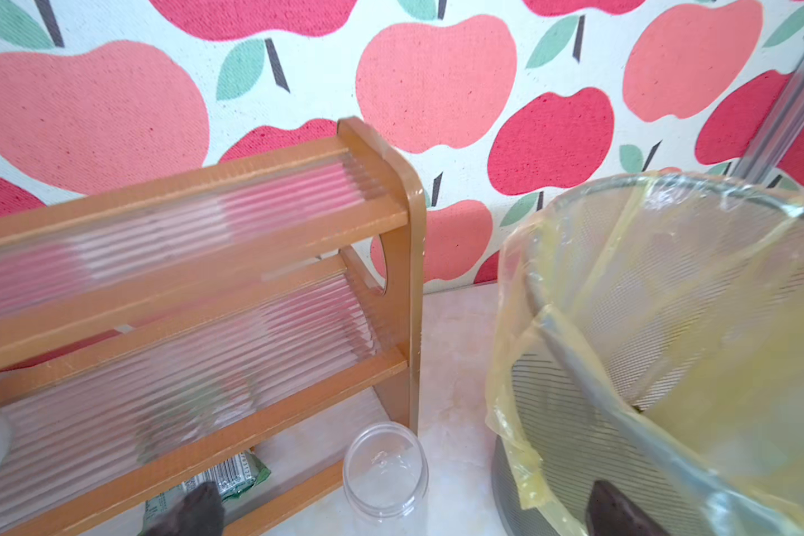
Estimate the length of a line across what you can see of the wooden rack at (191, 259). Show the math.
Actual size ~ 17.3 cm
Opposite edges: (91, 196), (172, 486)
Apparent size = sqrt((172 - 91)**2 + (486 - 196)**2) = 301 px
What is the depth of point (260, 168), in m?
0.24
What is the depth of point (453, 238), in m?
0.56
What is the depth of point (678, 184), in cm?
27.3
